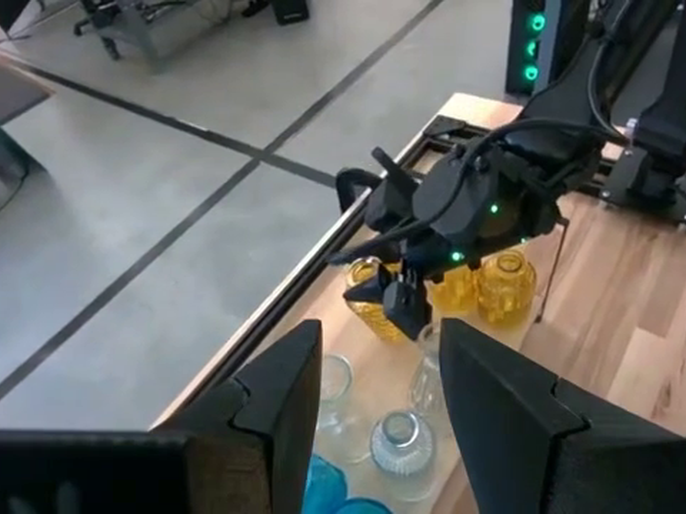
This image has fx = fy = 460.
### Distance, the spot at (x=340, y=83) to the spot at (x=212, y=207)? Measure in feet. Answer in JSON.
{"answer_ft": 3.8}

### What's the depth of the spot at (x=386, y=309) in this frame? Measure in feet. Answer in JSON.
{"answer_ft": 1.3}

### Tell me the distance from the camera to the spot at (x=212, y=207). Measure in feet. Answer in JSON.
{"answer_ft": 7.2}

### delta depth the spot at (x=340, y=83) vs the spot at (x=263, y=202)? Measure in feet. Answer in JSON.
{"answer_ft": 1.9}

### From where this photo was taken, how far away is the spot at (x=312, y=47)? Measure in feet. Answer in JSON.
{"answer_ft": 10.3}

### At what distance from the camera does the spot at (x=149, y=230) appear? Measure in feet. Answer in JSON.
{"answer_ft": 7.2}

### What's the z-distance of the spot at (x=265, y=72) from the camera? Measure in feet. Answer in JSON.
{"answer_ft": 9.9}

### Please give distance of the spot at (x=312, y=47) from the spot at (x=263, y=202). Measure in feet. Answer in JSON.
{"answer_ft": 4.9}

